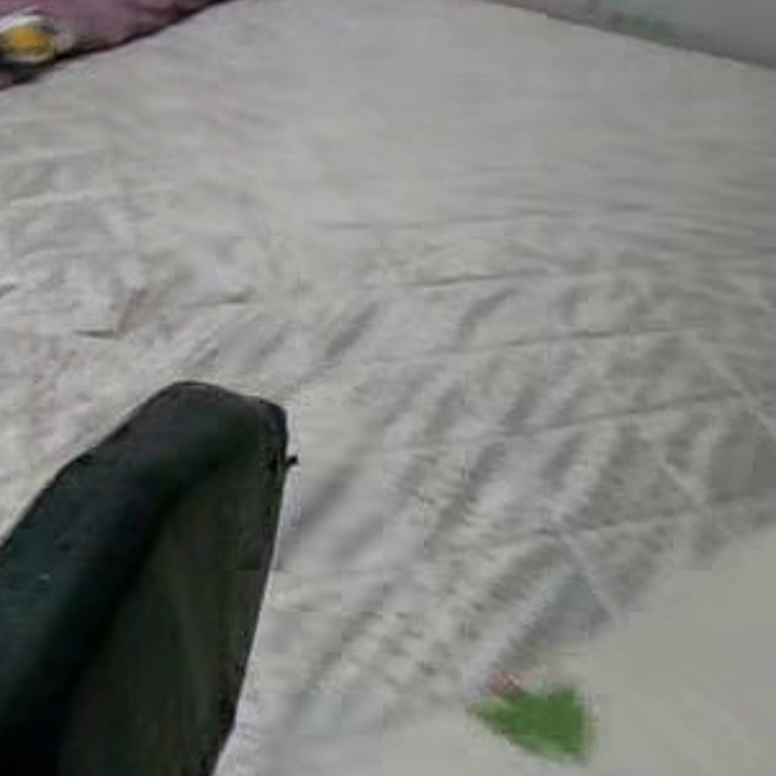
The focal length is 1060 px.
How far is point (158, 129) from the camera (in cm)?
99.7
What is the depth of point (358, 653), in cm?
53.3
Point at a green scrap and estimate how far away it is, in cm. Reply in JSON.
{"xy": [540, 718], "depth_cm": 37.0}
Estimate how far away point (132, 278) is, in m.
0.788
